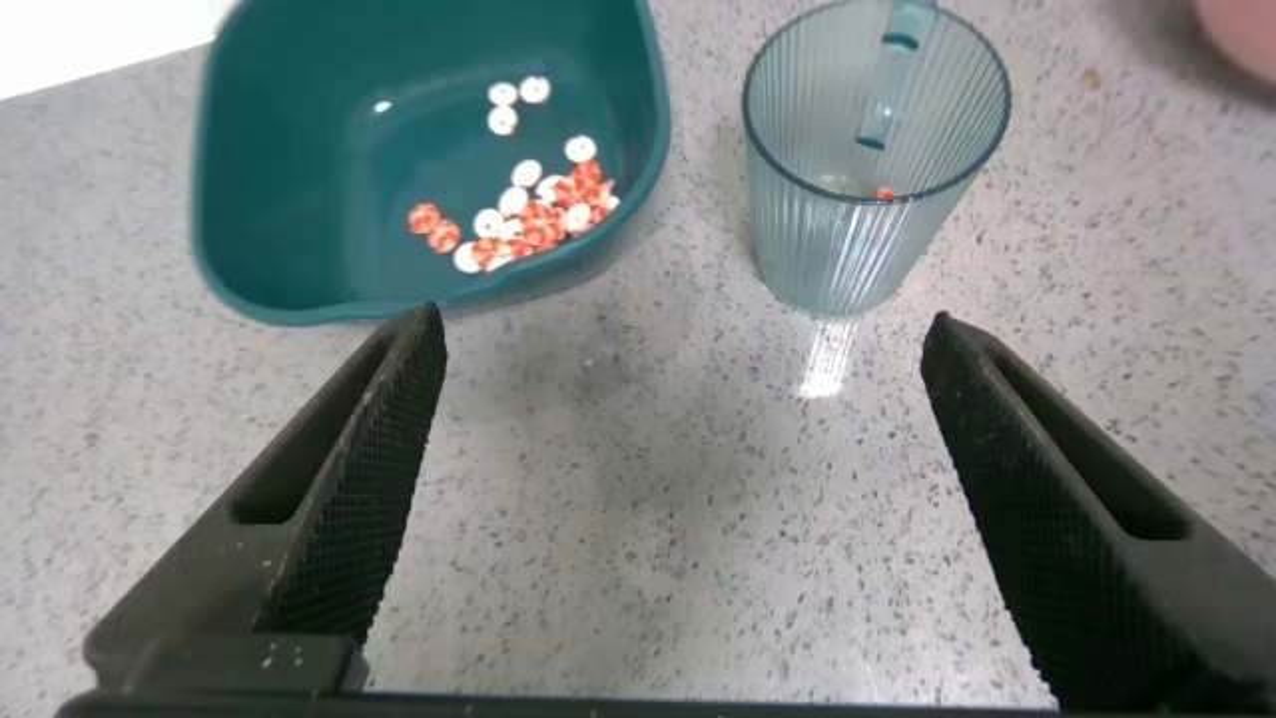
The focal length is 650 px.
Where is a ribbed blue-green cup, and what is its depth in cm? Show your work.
Pixel: (840, 238)
Edges: (749, 74), (947, 211)
Apparent span = √((947 − 749)² + (211 − 74)²) = 241 px
Actual span ≈ 8.1 cm
Distance from the camera = focal length × actual span ÷ apparent span = 650 × 8.1 ÷ 241 = 21.8 cm
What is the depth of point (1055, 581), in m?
0.082
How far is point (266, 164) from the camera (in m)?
0.319
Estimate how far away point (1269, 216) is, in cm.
28.0
